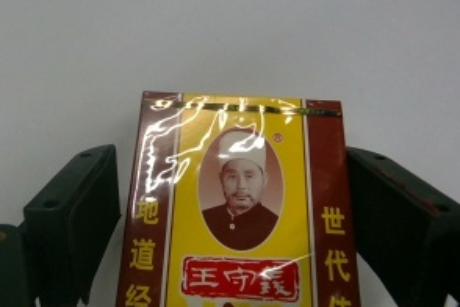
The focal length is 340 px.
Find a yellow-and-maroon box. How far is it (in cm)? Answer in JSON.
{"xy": [238, 265], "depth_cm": 8.3}
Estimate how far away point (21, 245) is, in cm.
6.2
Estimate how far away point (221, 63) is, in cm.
13.0
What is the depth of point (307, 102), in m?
0.098
